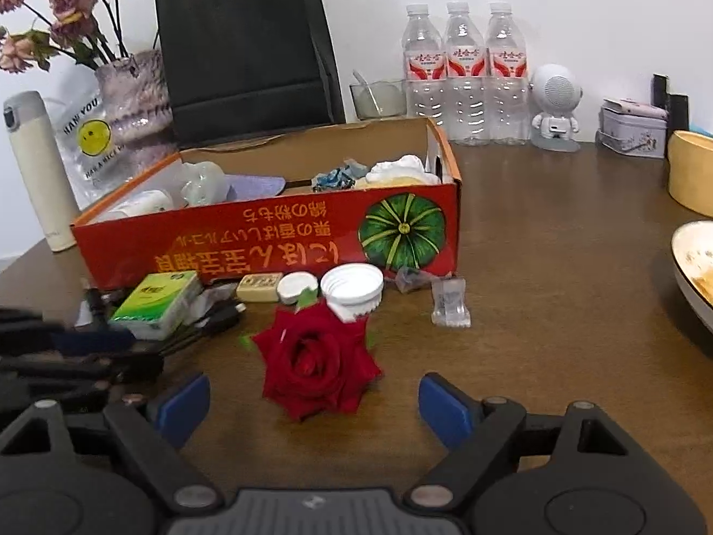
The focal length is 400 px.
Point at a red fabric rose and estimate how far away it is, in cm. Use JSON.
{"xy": [321, 365], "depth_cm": 17.7}
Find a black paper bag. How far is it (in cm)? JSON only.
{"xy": [246, 46], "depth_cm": 49.5}
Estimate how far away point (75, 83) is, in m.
0.68
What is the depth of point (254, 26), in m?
0.48
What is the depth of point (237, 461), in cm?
17.7
